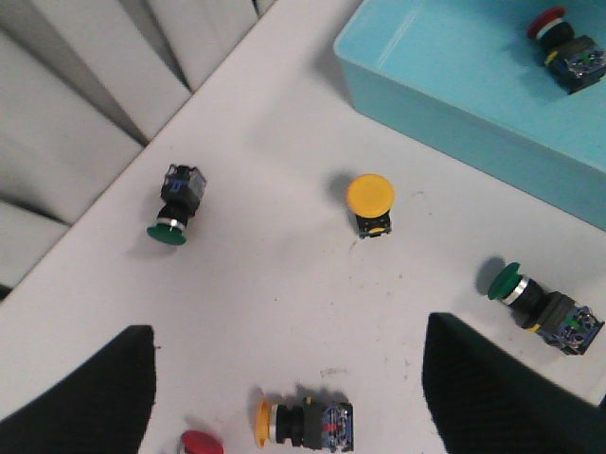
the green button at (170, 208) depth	445 mm
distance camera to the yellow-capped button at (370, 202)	380 mm
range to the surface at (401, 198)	449 mm
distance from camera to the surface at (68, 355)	442 mm
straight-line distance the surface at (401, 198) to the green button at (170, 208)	221 mm
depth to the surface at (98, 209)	488 mm
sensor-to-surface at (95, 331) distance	448 mm
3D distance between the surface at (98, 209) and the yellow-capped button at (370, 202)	290 mm
